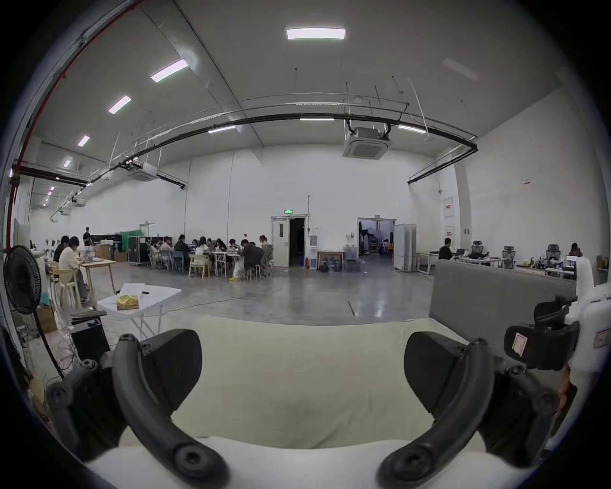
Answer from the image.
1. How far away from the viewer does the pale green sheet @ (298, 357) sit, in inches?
It's roughly 35.0 inches from the lens.
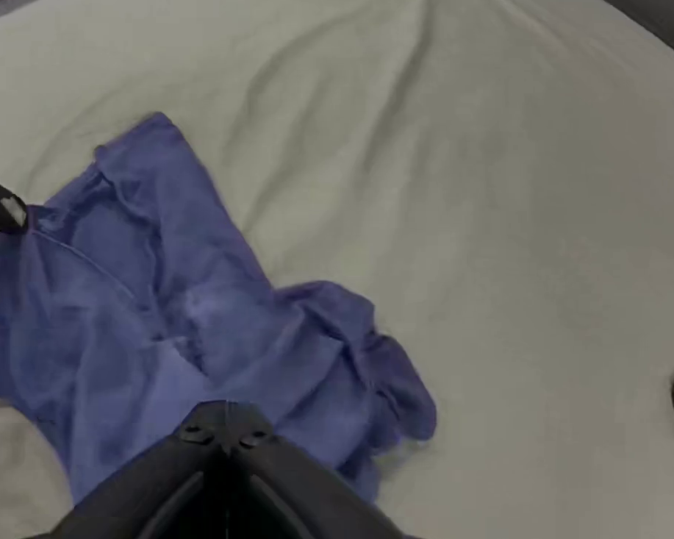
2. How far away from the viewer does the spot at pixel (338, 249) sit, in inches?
It's roughly 11.7 inches from the lens.
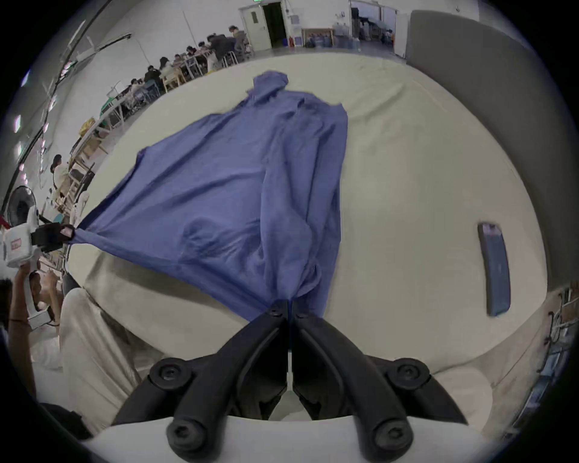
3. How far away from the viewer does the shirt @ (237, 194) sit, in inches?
It's roughly 9.1 inches from the lens.
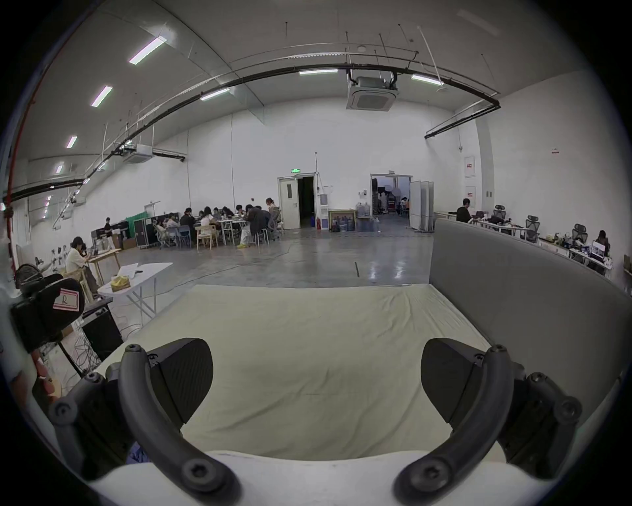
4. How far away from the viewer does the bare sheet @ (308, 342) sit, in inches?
It's roughly 32.0 inches from the lens.
